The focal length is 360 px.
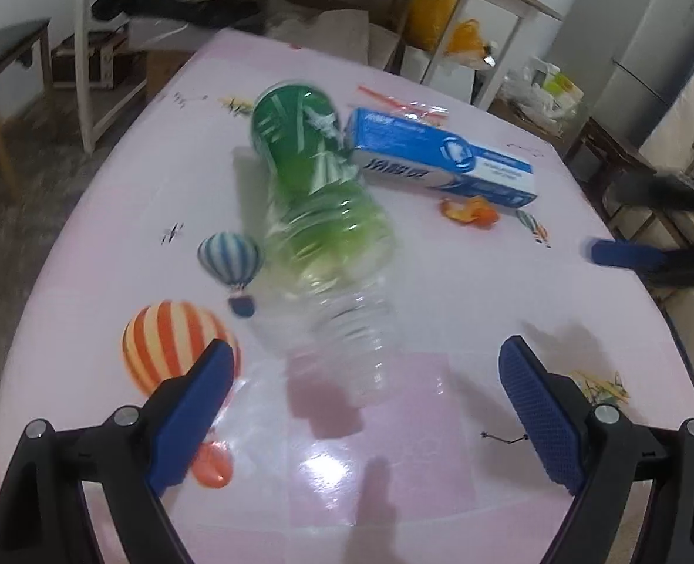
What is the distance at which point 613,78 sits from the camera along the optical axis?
1204mm

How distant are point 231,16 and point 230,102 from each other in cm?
68.0

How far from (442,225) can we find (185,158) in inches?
8.62

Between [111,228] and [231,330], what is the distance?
10.7cm

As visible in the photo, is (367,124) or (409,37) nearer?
(367,124)

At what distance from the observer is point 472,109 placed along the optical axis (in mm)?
540

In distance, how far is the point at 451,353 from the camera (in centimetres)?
21.2

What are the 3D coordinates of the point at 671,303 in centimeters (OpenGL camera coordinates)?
(148.8, -15.0, -115.6)

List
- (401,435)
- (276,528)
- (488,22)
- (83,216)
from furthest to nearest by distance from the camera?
(488,22), (83,216), (401,435), (276,528)

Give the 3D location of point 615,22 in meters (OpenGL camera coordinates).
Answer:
(1.368, 1.291, -1.080)

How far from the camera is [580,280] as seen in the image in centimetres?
30.8

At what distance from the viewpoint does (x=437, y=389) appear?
194 mm

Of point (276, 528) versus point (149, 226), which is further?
point (149, 226)

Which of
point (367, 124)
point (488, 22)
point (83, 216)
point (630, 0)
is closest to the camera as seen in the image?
point (83, 216)

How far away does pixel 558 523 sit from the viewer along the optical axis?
0.487 ft

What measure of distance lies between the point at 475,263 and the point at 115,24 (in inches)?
66.63

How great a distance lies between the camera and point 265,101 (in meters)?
0.228

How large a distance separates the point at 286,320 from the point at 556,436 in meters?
0.151

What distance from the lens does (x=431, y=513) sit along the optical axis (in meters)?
0.146

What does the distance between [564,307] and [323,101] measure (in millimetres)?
262

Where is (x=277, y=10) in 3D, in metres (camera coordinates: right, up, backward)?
(-0.258, 0.922, -0.966)

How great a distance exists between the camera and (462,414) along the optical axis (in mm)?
187

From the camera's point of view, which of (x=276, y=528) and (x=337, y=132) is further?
(x=337, y=132)
